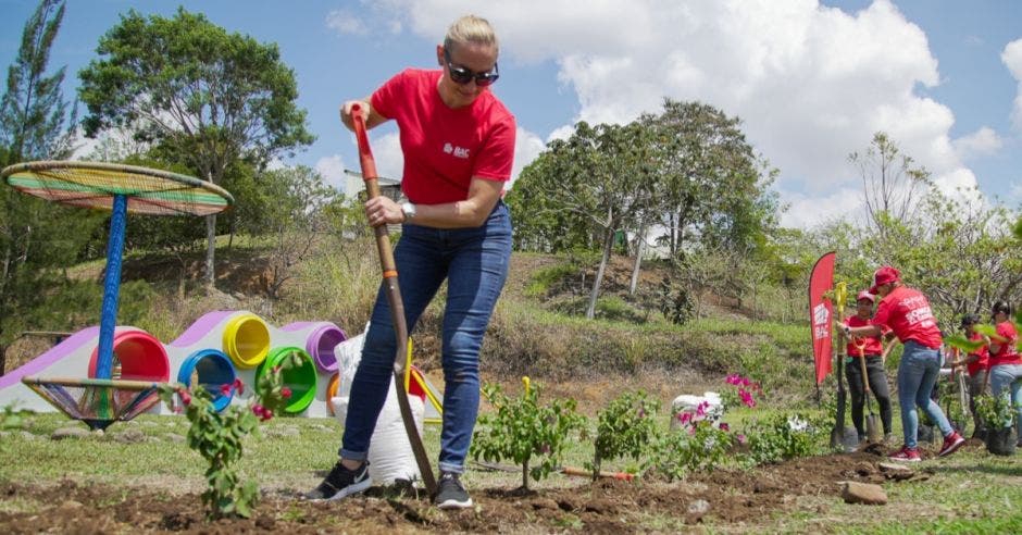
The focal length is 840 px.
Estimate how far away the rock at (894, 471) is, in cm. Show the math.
Edges: (878, 468), (915, 474)
True span ≈ 23.2 cm
Span in pixels = √((915 − 878)² + (474 − 468)²) = 37 px
Depth = focal length × true span / span in pixels = 840 × 23.2 / 37 = 526.7 cm
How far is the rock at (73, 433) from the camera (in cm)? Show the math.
Edges: (50, 435), (90, 432)
True span ≈ 29.8 cm
Span in pixels = √((90 − 50)² + (435 − 432)²) = 40 px
Depth = focal length × true span / span in pixels = 840 × 29.8 / 40 = 625.8 cm
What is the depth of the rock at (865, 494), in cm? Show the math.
Edges: (842, 491), (887, 495)
True span ≈ 22.1 cm
Span in pixels = √((887 − 842)² + (495 − 491)²) = 45 px
Depth = focal length × true span / span in pixels = 840 × 22.1 / 45 = 412.5 cm
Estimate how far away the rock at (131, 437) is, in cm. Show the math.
Edges: (112, 438), (145, 435)
True span ≈ 24.1 cm
Span in pixels = √((145 − 112)² + (438 − 435)²) = 33 px
Depth = focal length × true span / span in pixels = 840 × 24.1 / 33 = 613.5 cm
